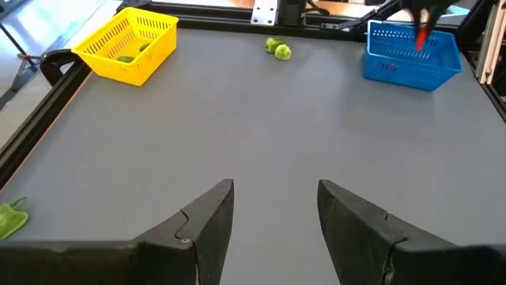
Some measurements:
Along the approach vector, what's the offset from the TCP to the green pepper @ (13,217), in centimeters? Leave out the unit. 14.0
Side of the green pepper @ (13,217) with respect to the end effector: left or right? left
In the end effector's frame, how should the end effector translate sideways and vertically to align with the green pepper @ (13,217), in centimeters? 28.0 to the left, then 11.6 down
